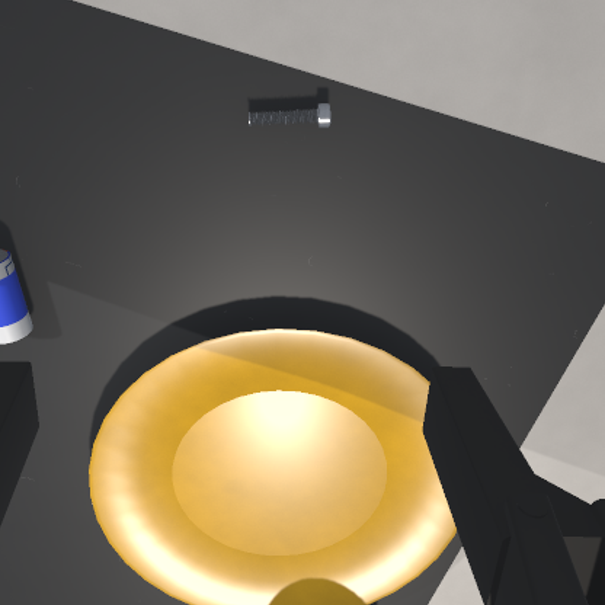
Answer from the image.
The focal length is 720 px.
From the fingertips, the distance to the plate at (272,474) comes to 36.2cm.
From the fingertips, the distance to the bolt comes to 25.1cm.
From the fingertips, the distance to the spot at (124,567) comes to 44.6cm.
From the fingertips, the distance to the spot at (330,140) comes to 26.4cm.
